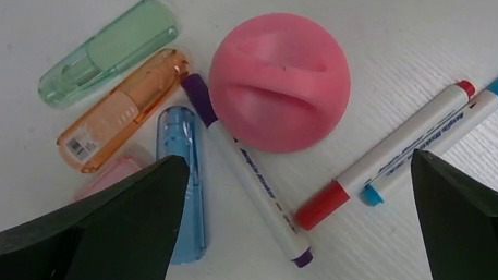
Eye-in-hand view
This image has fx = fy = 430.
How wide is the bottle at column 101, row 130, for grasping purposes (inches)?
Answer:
0.9 in.
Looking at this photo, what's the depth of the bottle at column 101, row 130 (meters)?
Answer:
0.230 m.
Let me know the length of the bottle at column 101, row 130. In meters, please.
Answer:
0.084 m.
